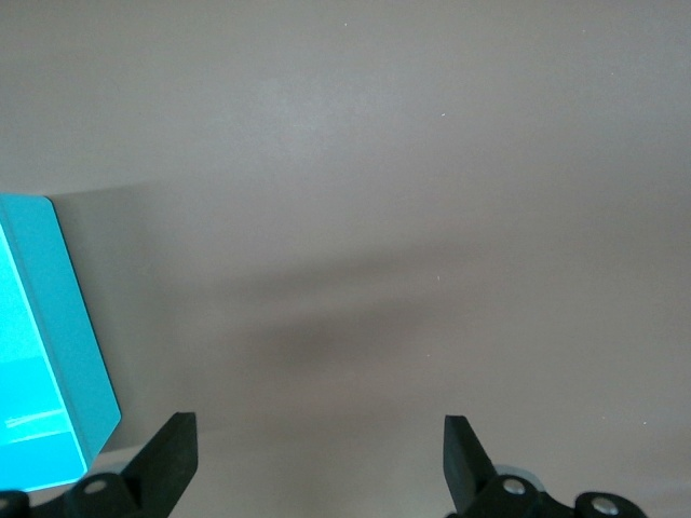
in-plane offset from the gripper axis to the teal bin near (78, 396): Left 29 centimeters, down 11 centimeters
